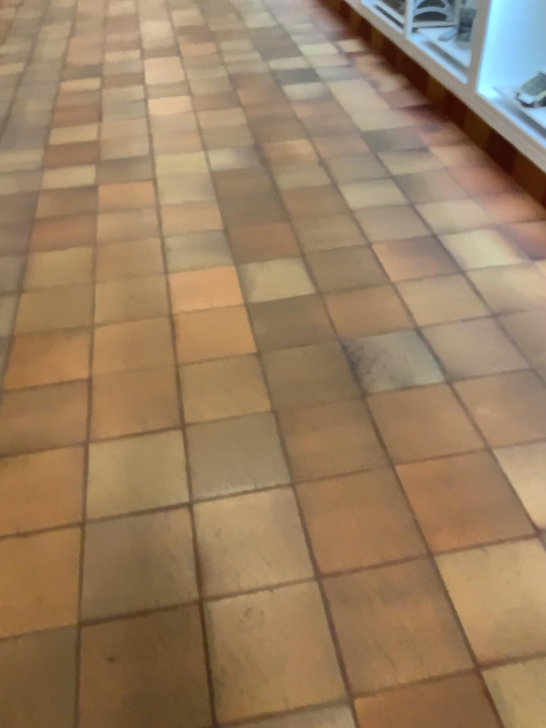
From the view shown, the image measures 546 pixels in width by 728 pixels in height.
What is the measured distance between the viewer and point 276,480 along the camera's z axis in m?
1.52

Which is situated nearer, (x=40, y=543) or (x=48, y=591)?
(x=48, y=591)

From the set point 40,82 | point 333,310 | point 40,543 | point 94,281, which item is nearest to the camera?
point 40,543

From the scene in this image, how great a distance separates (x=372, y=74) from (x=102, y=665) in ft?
11.6

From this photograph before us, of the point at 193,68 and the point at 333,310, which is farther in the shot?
the point at 193,68

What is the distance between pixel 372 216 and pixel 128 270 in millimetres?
982

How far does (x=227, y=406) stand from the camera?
1.70 m

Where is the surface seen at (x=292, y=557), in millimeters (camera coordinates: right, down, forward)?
(47, 447, 1359)

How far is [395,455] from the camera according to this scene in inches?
61.2

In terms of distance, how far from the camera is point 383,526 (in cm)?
140

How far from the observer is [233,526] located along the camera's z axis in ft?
4.68

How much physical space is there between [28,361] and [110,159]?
1430 millimetres

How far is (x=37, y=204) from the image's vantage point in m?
2.64

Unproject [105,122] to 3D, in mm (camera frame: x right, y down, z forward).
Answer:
(-896, -1258, 3291)

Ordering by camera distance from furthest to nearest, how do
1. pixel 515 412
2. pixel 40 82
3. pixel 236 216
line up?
pixel 40 82, pixel 236 216, pixel 515 412

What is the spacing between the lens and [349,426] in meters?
1.63

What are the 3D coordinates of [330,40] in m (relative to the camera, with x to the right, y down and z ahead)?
(0.40, -2.19, 4.24)

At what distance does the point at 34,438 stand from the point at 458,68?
265 cm

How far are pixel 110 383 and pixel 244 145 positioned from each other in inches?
65.9

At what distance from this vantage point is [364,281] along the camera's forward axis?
2117mm

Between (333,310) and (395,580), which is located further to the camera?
(333,310)

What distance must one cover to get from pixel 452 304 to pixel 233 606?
120 centimetres

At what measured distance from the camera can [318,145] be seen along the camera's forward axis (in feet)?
9.69
